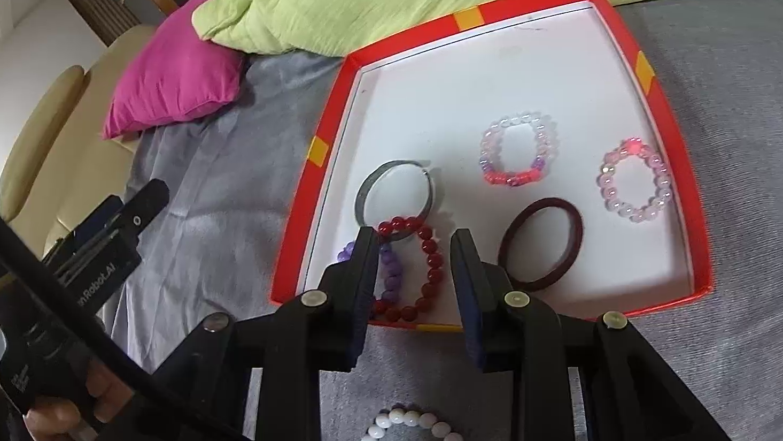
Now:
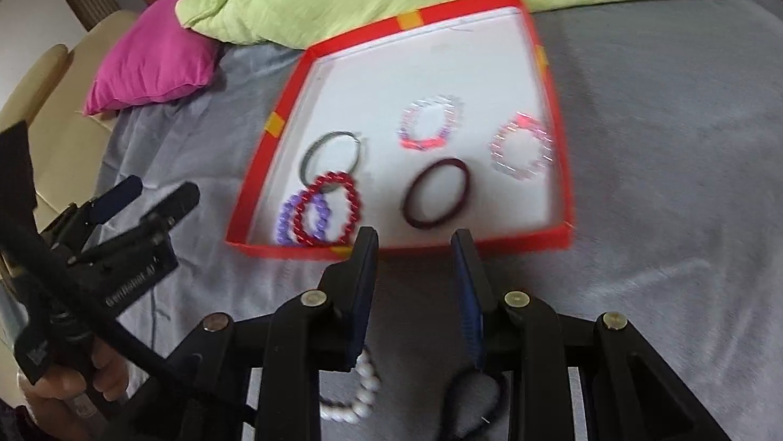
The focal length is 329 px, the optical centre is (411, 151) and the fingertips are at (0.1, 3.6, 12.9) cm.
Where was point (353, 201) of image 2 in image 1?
[431, 254]
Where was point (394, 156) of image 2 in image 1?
[477, 193]
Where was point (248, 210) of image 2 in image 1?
[296, 257]
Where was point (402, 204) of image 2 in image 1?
[498, 260]
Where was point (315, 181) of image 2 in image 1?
[378, 227]
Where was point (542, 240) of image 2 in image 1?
[671, 298]
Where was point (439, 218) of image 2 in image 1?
[547, 278]
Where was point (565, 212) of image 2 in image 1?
[698, 263]
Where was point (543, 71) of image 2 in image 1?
[646, 82]
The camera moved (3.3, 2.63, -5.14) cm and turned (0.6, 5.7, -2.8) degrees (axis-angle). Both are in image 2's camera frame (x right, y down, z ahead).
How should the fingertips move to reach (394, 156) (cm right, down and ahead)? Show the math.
Match in image 1: (477, 193)
Lens distortion: small
Corrected for the turn = (477, 193) rotated by (-0.6, -5.7, 2.8) degrees = (441, 198)
Disparity in x = 441 - 394 = 47 px
Pixels from centre = 441 - 411 = 30 px
Depth = (focal length · move right - pixels from centre · move ahead) / disparity = (329 · 3.3 - 30 · (-5.14)) / 47 = (1085.7 - (-154.2)) / 47 = 1239.9 / 47 = 26.4 cm
Right of the camera = (x - centre x) · depth / focal length = (394 - 411) · 26.4 / 329 = -1.4 cm
Down from the camera = (y - centre y) · depth / focal length = (156 - 151) · 26.4 / 329 = 0.4 cm
Offset = (right, down, depth) - fingertips = (-1.4, 0.4, 26.4) - (0.1, 3.6, 12.9) = (-1.5, -3.2, 13.5) cm
Would the fingertips close on that exact spot? no
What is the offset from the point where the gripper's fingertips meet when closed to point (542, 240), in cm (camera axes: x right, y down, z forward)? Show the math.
Match in image 1: (671, 298)
Lens distortion: too large to triangulate
Depth by eye ≈ 15.9 cm
Right of the camera ≈ 6.9 cm
Down from the camera ≈ 4.7 cm
Offset = (right, down, depth) - fingertips = (6.9, 4.7, 15.9) - (0.1, 3.6, 12.9) = (6.8, 1.1, 3.0) cm
Would the fingertips close on that exact spot? no
